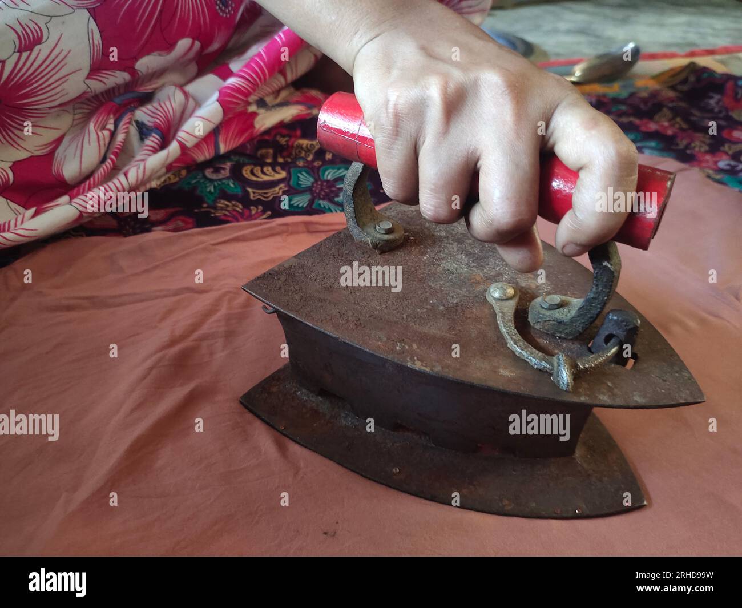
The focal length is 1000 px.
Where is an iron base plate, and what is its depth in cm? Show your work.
Pixel: (453, 467)
Edges: (240, 399), (643, 503)
Apparent size = sqrt((643 - 240)**2 + (503 - 399)**2) = 416 px
Real size ~ 19.6 cm
Depth = focal length * real size / apparent size = 1000 * 19.6 / 416 = 47.1 cm
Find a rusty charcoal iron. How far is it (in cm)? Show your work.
Pixel: (478, 394)
Edges: (244, 286), (697, 402)
Apparent size = sqrt((697 - 244)**2 + (402 - 286)**2) = 468 px
Real size ~ 21.5 cm
Depth = focal length * real size / apparent size = 1000 * 21.5 / 468 = 45.9 cm
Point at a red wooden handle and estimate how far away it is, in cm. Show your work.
Pixel: (551, 188)
Edges: (317, 123), (661, 214)
Apparent size = sqrt((661 - 317)**2 + (214 - 123)**2) = 356 px
Real size ~ 13.9 cm
Depth = focal length * real size / apparent size = 1000 * 13.9 / 356 = 39.0 cm
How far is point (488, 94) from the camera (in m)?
0.38
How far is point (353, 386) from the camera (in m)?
0.48
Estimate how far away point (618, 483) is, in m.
0.46
